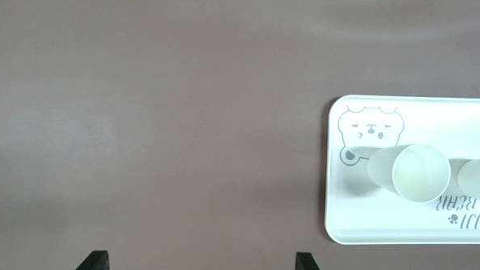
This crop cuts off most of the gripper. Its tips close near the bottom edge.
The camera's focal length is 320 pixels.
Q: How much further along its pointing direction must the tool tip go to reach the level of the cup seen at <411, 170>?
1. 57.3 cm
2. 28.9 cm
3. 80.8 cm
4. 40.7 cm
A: 2
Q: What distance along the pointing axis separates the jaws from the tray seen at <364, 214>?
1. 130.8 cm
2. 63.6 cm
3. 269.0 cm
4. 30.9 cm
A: 4
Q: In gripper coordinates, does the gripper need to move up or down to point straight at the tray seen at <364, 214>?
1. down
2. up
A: 1
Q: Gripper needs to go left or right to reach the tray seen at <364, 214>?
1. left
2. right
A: 2
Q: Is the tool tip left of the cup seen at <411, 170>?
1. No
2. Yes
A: 2
